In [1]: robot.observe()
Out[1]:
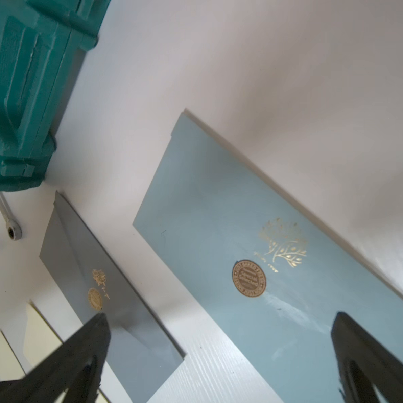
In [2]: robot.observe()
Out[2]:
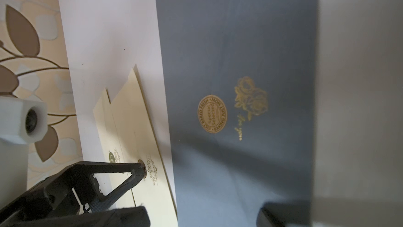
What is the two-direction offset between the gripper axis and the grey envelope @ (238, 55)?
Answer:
right: 0.029 meters, up: 0.084 meters
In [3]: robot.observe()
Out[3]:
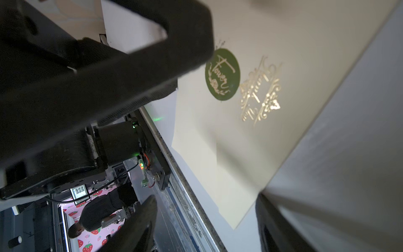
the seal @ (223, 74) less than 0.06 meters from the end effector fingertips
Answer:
no
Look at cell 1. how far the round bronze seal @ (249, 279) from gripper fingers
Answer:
0.075 meters
